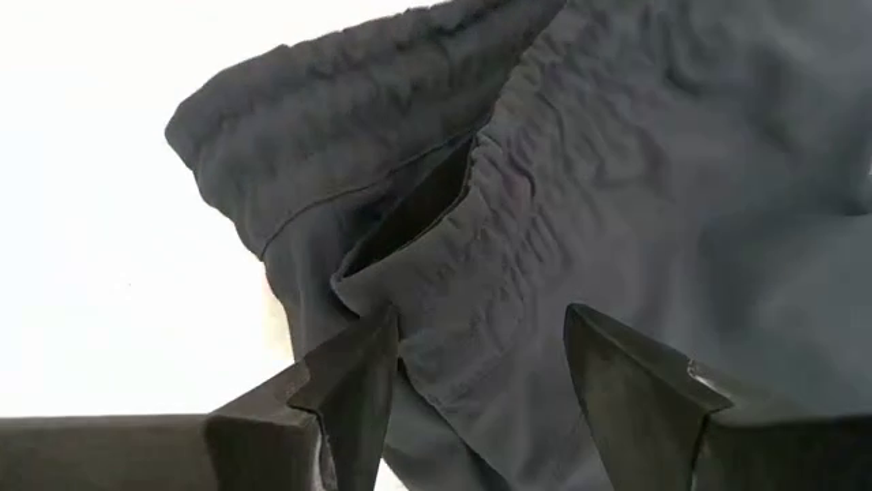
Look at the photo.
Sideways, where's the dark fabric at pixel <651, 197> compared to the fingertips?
From here, 78 mm to the right.
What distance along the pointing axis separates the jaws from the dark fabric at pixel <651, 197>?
That'd be 83 mm.
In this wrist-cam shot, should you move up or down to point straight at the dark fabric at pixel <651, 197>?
Camera frame says up.
